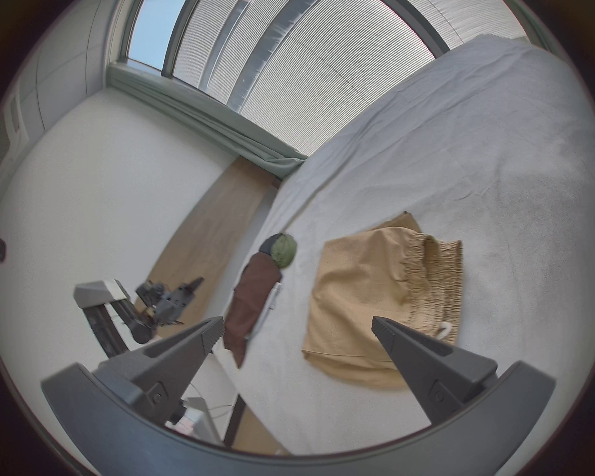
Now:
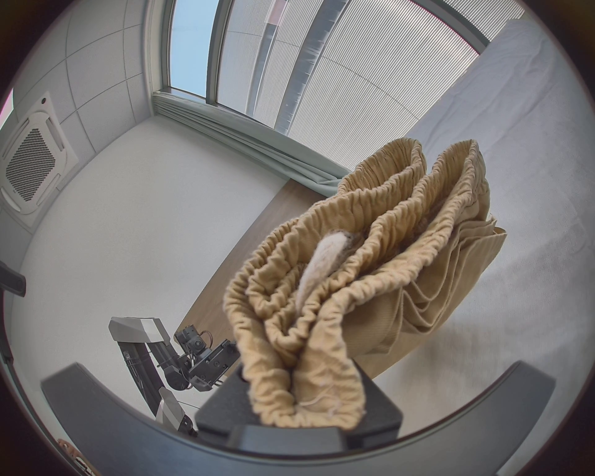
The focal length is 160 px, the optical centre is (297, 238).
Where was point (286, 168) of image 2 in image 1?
[236, 145]
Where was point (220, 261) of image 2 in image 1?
[170, 236]
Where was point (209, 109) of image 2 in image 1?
[164, 82]
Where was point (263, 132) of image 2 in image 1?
[216, 108]
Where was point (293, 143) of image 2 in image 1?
[245, 121]
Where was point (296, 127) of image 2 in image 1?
[249, 104]
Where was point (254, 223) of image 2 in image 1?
[203, 197]
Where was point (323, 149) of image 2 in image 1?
[273, 129]
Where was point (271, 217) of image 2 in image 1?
[220, 192]
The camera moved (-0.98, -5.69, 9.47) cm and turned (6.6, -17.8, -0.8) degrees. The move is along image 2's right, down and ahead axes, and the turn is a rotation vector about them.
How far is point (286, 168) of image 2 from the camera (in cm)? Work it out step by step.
Match in image 1: (236, 145)
Lens distortion: too large to triangulate
Depth by eye ≈ 125.2 cm
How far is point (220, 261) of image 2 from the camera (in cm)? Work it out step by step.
Match in image 1: (170, 236)
Lens distortion: too large to triangulate
Depth by eye ≈ 95.2 cm
